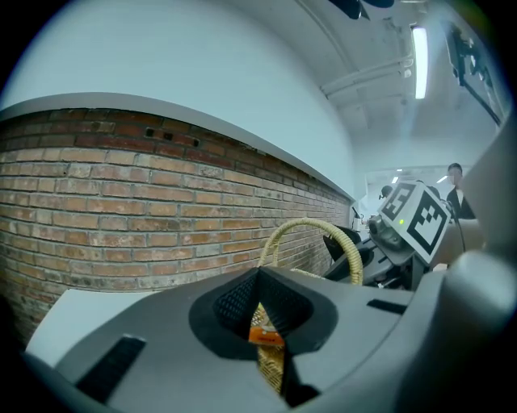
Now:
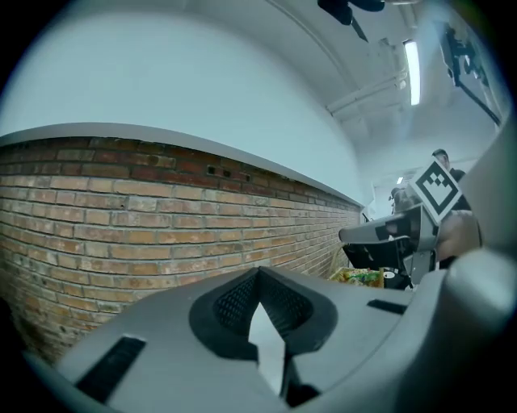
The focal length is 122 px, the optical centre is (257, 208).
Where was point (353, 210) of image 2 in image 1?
[342, 203]
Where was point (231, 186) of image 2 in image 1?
[170, 151]
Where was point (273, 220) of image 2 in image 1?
[227, 197]
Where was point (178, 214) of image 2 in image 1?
[107, 180]
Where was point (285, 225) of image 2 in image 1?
[245, 205]
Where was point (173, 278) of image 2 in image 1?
[100, 251]
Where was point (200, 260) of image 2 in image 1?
[126, 235]
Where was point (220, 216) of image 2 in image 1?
[153, 185]
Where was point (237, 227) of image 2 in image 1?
[172, 200]
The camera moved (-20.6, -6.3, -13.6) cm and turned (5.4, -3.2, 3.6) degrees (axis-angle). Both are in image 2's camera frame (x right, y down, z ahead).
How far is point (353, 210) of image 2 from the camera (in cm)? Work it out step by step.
In image 1: (342, 203)
Lens distortion: too large to triangulate
Estimated depth ~ 200.3 cm
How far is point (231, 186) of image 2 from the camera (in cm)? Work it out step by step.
In image 1: (170, 151)
Lens distortion: too large to triangulate
Estimated depth ~ 57.5 cm
